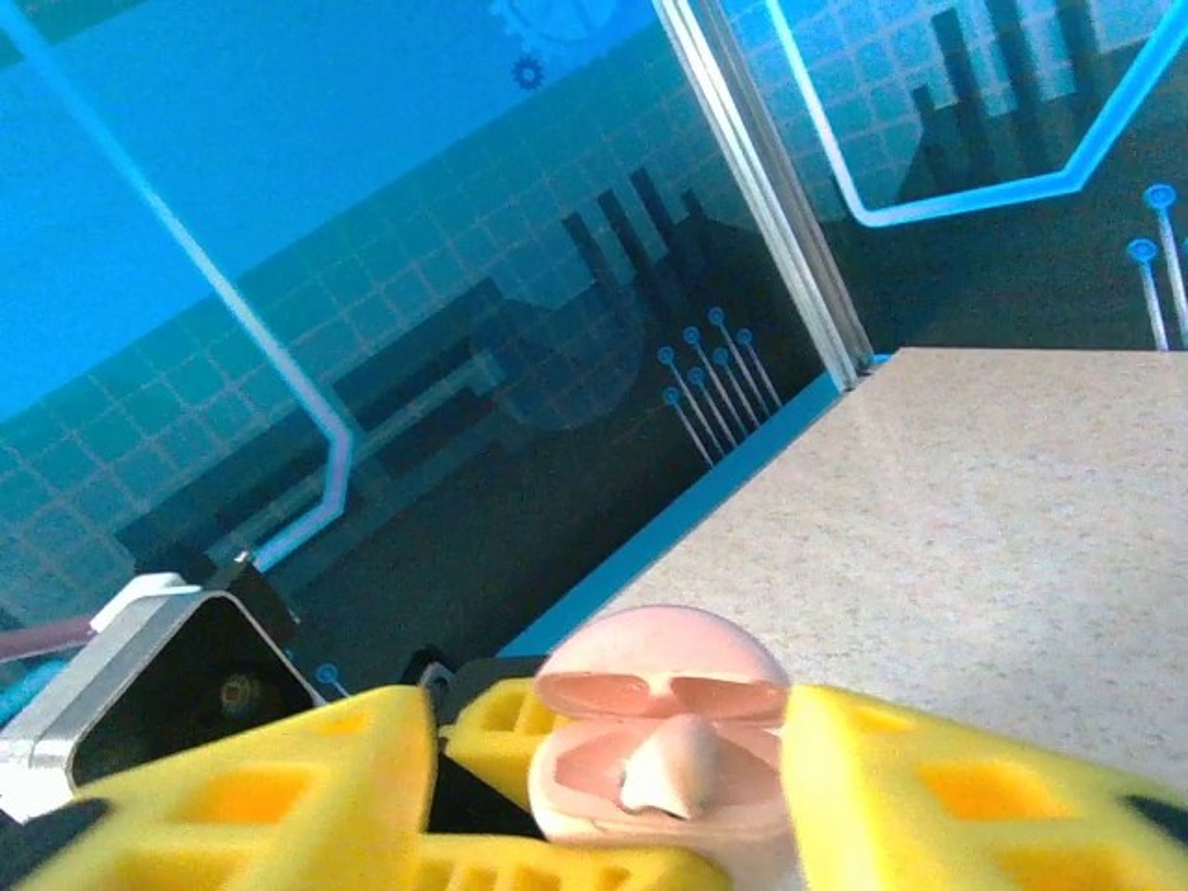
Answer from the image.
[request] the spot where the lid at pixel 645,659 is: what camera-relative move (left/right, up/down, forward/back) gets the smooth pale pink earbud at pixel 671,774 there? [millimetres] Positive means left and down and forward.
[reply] [+3, -15, +10]
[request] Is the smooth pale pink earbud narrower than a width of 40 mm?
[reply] Yep.
